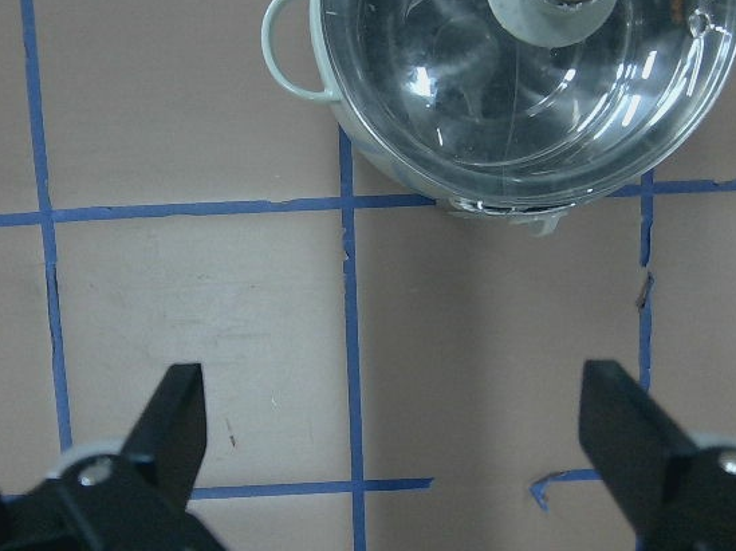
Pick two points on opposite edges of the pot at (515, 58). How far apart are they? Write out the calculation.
Physical size ~ 26.0 cm
Edges: (270, 70), (728, 70)
Apparent size = 728 - 270 = 458 px
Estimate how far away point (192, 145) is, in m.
0.489
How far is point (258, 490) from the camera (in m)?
0.522
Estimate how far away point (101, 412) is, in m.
0.512
